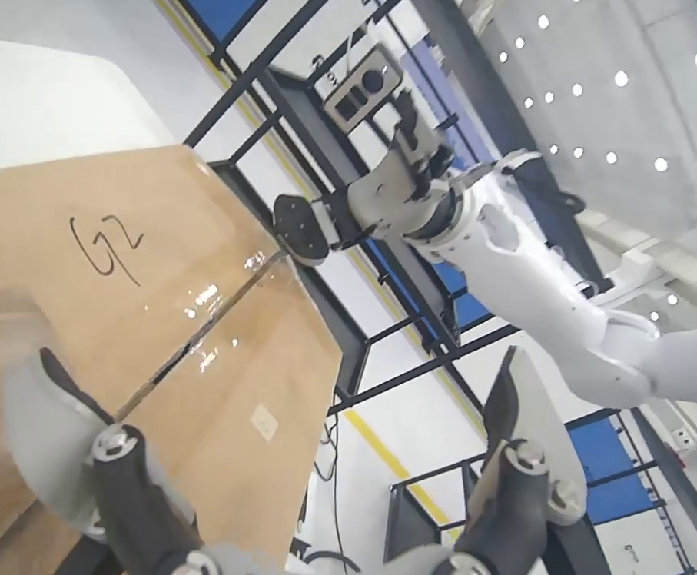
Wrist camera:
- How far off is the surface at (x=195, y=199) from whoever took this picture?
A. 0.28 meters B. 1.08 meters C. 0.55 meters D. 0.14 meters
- A.
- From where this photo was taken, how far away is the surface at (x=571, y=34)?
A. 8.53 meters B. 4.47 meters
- B.
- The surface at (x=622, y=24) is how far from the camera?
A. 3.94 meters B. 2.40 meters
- A.
